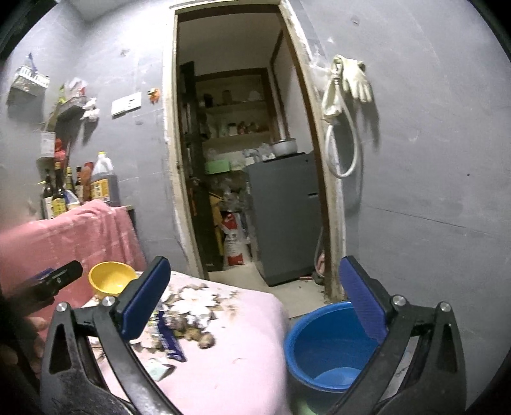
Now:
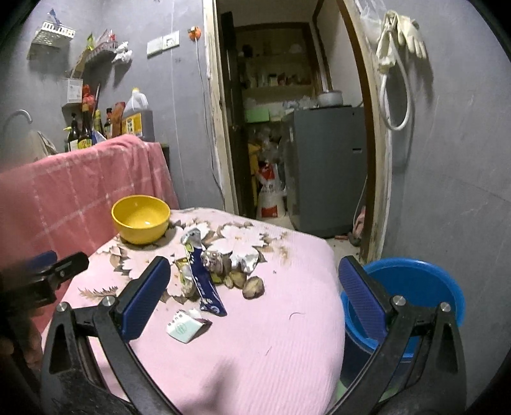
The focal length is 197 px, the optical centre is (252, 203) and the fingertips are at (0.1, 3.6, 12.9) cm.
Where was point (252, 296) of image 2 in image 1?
[206, 346]
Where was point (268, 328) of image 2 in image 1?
[218, 369]
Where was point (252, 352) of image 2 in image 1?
[205, 387]
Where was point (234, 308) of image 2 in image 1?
[192, 356]
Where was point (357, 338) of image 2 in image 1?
[304, 379]
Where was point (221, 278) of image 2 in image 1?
[182, 333]
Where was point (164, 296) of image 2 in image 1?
[139, 348]
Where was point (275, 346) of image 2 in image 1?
[223, 383]
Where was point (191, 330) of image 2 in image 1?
[160, 372]
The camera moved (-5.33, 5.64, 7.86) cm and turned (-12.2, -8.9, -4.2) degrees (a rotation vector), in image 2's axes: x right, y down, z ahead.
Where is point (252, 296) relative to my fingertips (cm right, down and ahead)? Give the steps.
Match in image 1: (206, 346)
Lens distortion: too large to triangulate
Depth: about 25.8 cm
Right of the camera: about 0.1 cm
Down from the camera: about 13.3 cm
From the fingertips = (right, down, depth) - fingertips = (0.1, 13.3, 25.8) - (0.1, 3.6, 12.9) = (0.0, 9.7, 12.9) cm
If I closed now, would that point be between the fingertips? no
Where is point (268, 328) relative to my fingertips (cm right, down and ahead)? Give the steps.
Match in image 1: (218, 369)
Lens distortion: too large to triangulate
Depth: about 20.5 cm
Right of the camera: about 2.0 cm
Down from the camera: about 15.3 cm
From the fingertips = (right, down, depth) - fingertips = (2.0, 15.3, 20.5) - (0.1, 3.6, 12.9) = (1.9, 11.7, 7.6) cm
If I closed now, would that point be between the fingertips? no
